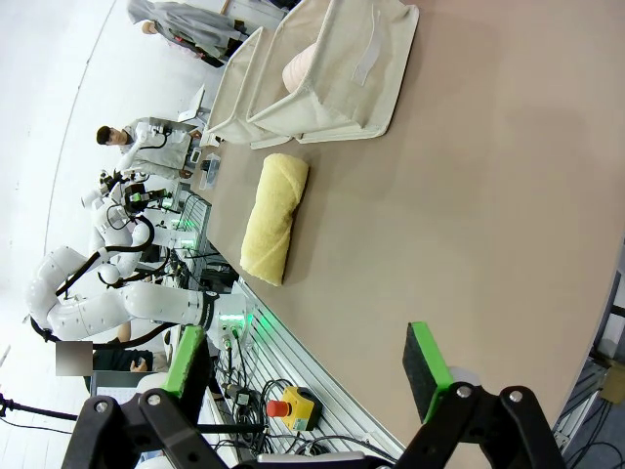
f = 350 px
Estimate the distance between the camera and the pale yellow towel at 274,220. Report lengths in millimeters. approximately 585 mm
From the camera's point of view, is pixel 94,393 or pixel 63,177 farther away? pixel 63,177
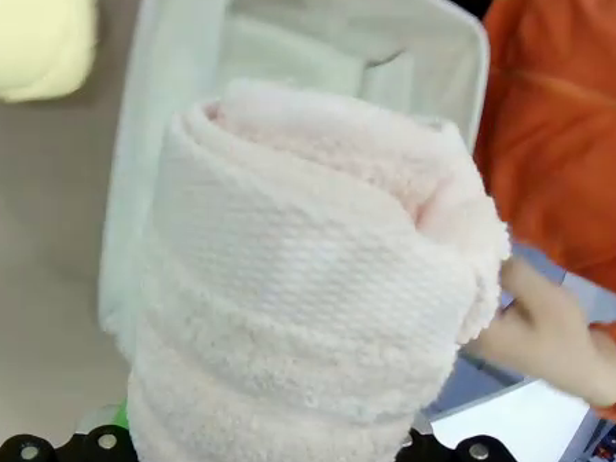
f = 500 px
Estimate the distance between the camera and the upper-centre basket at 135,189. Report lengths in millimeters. approximately 296 mm
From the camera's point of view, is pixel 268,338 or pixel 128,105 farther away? pixel 128,105
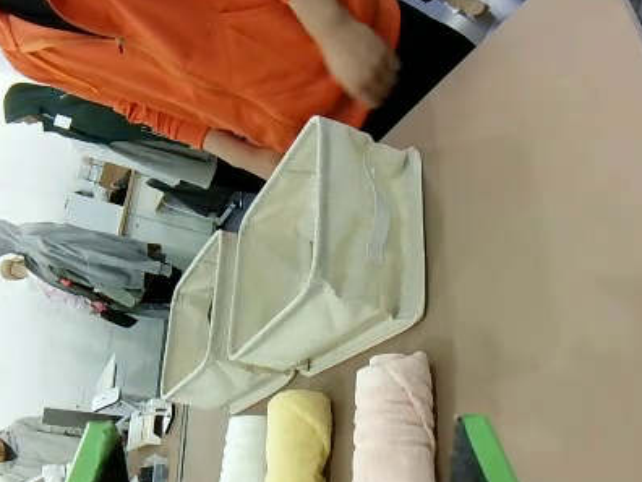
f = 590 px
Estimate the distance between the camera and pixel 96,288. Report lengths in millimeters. approximately 2724 mm
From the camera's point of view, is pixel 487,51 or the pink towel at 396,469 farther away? pixel 487,51
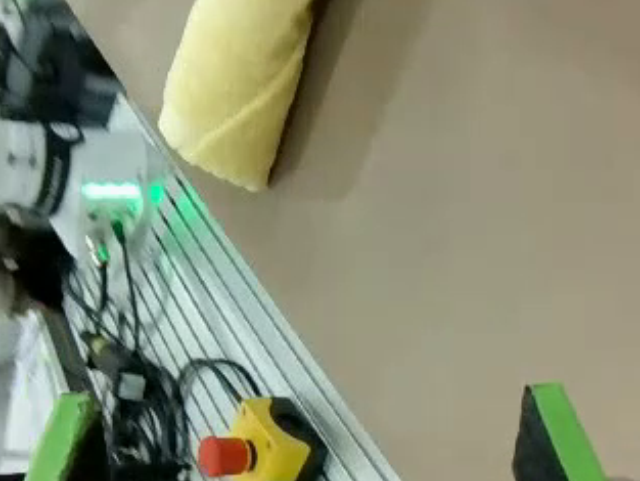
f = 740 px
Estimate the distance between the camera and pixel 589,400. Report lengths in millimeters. approximately 291 mm
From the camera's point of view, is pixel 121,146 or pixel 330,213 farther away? pixel 121,146
